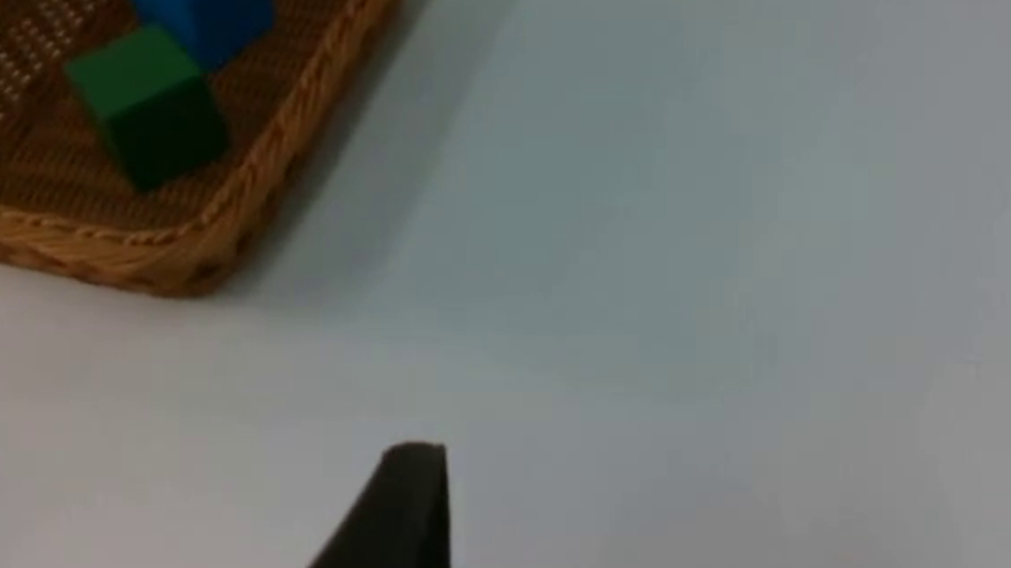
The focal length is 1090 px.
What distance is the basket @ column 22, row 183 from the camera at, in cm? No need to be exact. 53
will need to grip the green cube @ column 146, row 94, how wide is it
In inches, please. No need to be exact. 2
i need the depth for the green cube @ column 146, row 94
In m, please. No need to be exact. 0.49
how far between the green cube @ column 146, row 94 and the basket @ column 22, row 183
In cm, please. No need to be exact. 9
